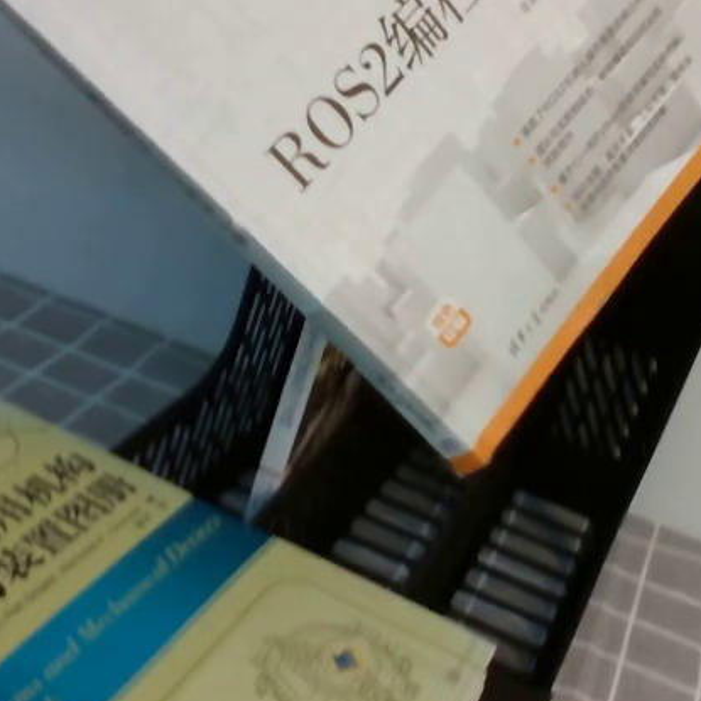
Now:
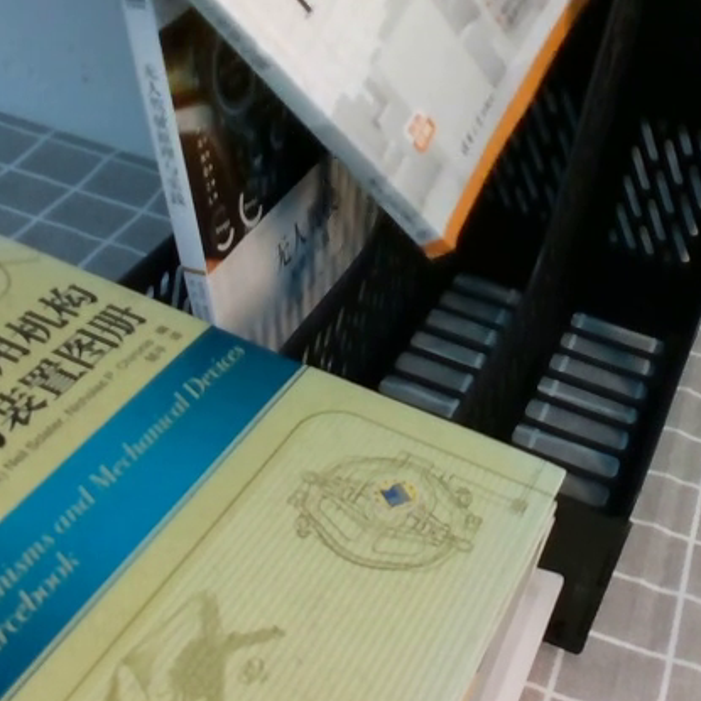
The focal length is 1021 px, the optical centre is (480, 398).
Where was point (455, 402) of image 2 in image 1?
[401, 567]
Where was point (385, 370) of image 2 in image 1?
[340, 533]
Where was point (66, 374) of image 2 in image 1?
[63, 534]
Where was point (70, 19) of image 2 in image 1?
[79, 195]
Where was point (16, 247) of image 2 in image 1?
[26, 417]
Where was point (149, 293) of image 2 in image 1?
[137, 459]
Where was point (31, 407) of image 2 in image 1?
[30, 563]
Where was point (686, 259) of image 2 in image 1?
[617, 454]
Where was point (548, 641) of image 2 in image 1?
out of view
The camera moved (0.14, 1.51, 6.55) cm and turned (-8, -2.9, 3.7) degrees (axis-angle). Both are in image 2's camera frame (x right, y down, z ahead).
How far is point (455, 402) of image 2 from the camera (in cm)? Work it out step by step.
Match in image 1: (401, 567)
Lens distortion: small
Corrected for the turn = (401, 567) rotated by (8, 2.9, -3.7) degrees = (460, 426)
Parallax in y = 426 - 402 = 24 px
Pixels from centre = 426 - 398 = 28 px
Depth = (focal length * move down - pixels from centre * move ahead) / parallax = (1021 * 1.51 - 28 * 6.55) / 24 = (1541.71 - 183.4) / 24 = 1358.31 / 24 = 56.6 cm
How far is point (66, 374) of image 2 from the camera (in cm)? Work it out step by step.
Match in image 1: (63, 534)
Lens distortion: small
Corrected for the turn = (63, 534) rotated by (8, 2.9, -3.7) degrees = (131, 414)
Parallax in x = 131 - 66 = 65 px
Pixels from centre = 131 - 480 = -349 px
Depth = (focal length * move right - pixels from centre * move ahead) / parallax = (1021 * 0.14 - (-349) * 6.55) / 65 = (142.94 - (-2285.95)) / 65 = 2428.89 / 65 = 37.4 cm
